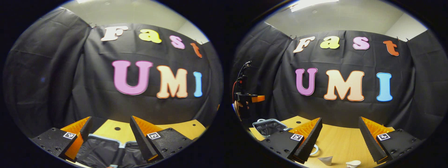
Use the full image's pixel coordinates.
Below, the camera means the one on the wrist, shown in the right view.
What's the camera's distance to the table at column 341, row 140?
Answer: 17.1 inches
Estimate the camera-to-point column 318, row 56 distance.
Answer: 30.3 inches
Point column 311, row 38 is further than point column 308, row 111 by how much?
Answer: 6.4 inches
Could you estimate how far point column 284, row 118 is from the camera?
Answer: 29.7 inches
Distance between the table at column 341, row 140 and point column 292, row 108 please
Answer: 27.0 inches
